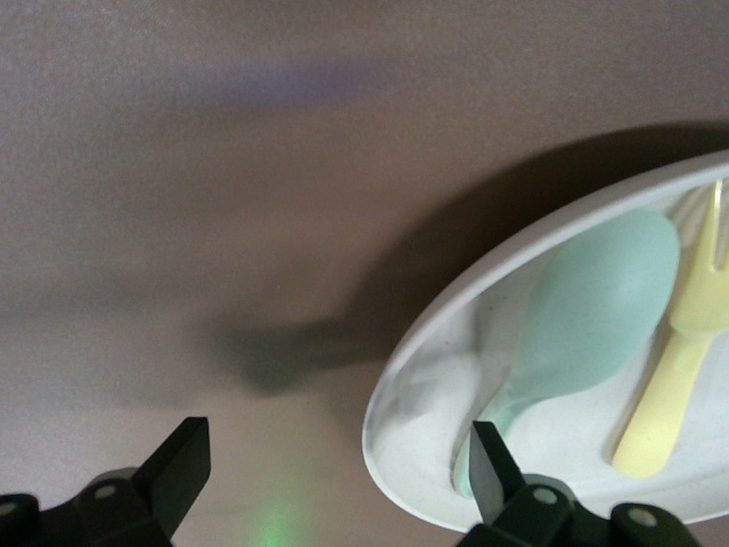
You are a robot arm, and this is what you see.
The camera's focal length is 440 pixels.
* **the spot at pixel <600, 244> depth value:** 10.8 centimeters.
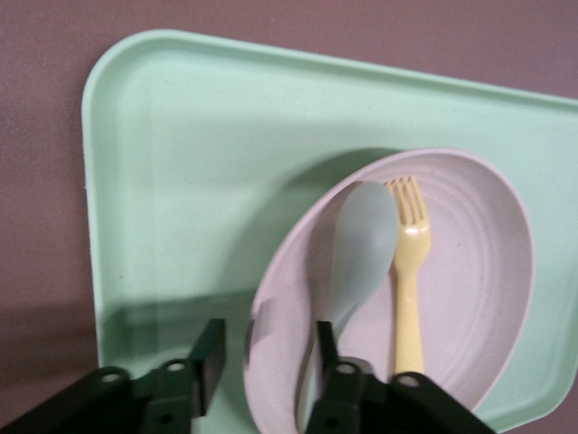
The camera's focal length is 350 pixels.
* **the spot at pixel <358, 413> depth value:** 8.9 centimeters.
